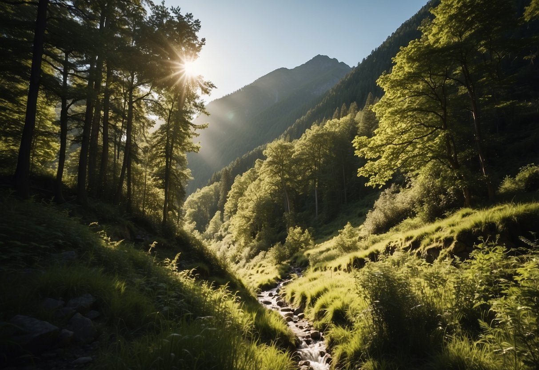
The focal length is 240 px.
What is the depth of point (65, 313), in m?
3.549
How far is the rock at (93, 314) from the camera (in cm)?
387.7
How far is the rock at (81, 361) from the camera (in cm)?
293.4
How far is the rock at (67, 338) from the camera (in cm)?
317.0
